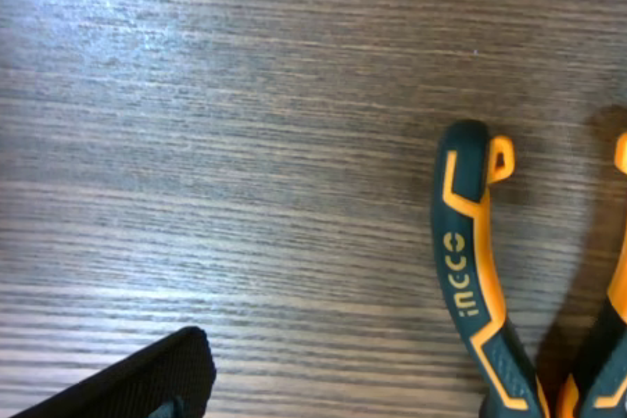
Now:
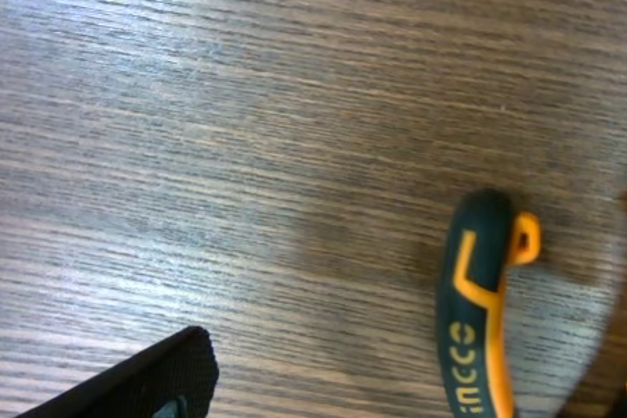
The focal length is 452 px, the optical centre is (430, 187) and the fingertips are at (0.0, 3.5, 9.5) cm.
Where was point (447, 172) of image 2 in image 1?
[432, 113]
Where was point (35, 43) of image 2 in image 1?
[75, 30]
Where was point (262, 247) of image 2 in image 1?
[279, 194]
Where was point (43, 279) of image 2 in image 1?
[93, 239]
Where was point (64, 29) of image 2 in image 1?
[99, 16]
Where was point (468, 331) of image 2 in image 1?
[458, 239]
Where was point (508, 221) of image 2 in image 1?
[485, 142]
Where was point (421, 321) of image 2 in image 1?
[421, 250]
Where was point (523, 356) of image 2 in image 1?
[514, 275]
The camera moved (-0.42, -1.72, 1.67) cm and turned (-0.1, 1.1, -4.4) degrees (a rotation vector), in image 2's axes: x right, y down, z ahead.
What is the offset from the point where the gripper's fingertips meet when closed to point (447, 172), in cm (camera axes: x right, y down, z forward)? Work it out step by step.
Same point in image 1: (432, 113)
Lens distortion: small
Without the rotation = (432, 113) rotated by (0.1, -1.1, 4.4) degrees = (429, 112)
Parallax in y = 112 - 172 = -60 px
Pixels from centre = 112 - 187 = -75 px
Depth = (focal length × move down - pixels from centre × move ahead) / parallax = (452 × (-1.72) - (-75) × 1.67) / (-60) = (-777.44 - (-125.25)) / (-60) = -652.19 / (-60) = 10.9 cm
Right of the camera = (x - centre x) × depth / focal length = (447 - 430) × 10.9 / 452 = 0.4 cm
Down from the camera = (y - centre y) × depth / focal length = (172 - 187) × 10.9 / 452 = -0.4 cm
From the fingertips = (right, down, depth) - fingertips = (0.4, -0.4, 10.9) - (0.0, 3.5, 9.5) = (0.4, -3.9, 1.4) cm
Is that point where the fingertips would close? no
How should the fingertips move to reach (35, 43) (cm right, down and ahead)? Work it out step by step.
Same point in image 1: (75, 30)
Lens distortion: small
Without the rotation = (75, 30) rotated by (0.1, -1.1, 4.4) degrees = (74, -1)
Parallax in y = -1 - 43 = -44 px
Pixels from centre = -1 - 187 = -188 px
Depth = (focal length × move down - pixels from centre × move ahead) / parallax = (452 × (-1.72) - (-188) × 1.67) / (-44) = (-777.44 - (-313.96)) / (-44) = -463.48 / (-44) = 10.5 cm
Right of the camera = (x - centre x) × depth / focal length = (35 - 430) × 10.5 / 452 = -9.2 cm
Down from the camera = (y - centre y) × depth / focal length = (43 - 187) × 10.5 / 452 = -3.3 cm
From the fingertips = (right, down, depth) - fingertips = (-9.2, -3.3, 10.5) - (0.0, 3.5, 9.5) = (-9.2, -6.8, 1.0) cm
Is that point where the fingertips would close? no
